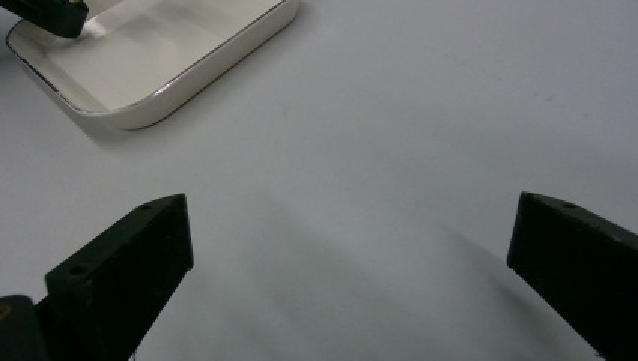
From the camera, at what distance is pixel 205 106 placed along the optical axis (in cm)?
16.7

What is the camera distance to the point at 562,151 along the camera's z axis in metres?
0.13

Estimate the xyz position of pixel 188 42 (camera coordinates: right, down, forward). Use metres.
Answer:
(-0.078, -0.084, 0.197)

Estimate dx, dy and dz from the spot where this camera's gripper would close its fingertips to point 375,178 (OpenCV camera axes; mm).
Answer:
(14, -9, 18)

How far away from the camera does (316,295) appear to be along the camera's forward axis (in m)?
0.11

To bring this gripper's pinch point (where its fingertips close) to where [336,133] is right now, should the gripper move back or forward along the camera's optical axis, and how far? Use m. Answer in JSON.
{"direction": "forward", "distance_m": 0.033}

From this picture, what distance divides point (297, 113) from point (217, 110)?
1.64 inches

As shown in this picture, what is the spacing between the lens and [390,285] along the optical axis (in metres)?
0.11

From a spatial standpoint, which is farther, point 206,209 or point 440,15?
point 440,15

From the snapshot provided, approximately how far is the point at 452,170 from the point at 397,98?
4.5cm

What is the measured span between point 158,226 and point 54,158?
0.13 m

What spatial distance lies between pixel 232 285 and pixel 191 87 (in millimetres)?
103

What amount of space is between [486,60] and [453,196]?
0.08 metres

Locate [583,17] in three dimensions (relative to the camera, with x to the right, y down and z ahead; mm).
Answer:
(138, -85, 169)

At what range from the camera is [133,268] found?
6.5 cm

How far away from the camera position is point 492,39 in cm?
16.8

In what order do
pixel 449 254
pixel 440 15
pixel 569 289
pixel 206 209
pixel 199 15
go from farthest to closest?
pixel 199 15, pixel 440 15, pixel 206 209, pixel 449 254, pixel 569 289

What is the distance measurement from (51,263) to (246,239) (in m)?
0.08

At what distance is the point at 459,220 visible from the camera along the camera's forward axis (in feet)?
0.38

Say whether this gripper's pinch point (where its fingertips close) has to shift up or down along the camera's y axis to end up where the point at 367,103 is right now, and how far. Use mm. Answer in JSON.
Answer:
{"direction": "up", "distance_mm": 45}

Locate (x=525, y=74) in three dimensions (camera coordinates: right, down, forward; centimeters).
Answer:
(9.7, -5.0, 15.1)

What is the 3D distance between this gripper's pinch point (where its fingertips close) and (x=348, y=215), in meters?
0.01

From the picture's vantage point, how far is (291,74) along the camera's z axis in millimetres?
172

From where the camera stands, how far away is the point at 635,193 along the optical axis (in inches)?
4.47

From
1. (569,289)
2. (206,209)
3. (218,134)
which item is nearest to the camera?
(569,289)

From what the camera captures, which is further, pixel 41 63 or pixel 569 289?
pixel 41 63
